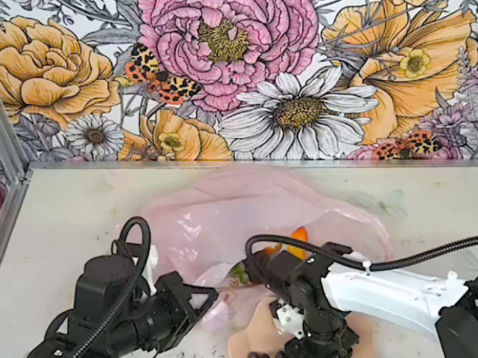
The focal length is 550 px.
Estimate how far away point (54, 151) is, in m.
1.266
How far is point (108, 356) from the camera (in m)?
0.617
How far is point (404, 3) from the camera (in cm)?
100.0
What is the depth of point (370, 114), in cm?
118.8
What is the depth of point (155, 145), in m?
1.255
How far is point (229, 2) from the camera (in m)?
0.998
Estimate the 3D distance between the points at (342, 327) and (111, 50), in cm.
68.7
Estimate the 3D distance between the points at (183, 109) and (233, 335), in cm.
51.6
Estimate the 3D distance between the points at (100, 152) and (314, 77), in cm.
52.1
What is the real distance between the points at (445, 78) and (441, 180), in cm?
23.1
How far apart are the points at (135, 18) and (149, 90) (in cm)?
16.4
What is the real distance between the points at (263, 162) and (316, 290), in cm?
63.1
